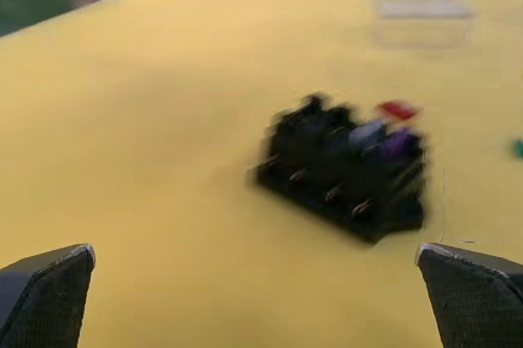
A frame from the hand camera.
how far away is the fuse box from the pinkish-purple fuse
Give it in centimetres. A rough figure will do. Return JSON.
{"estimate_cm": 2}
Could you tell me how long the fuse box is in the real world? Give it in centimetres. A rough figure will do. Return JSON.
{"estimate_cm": 7}
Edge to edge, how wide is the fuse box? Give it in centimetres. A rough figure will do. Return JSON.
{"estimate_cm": 4}
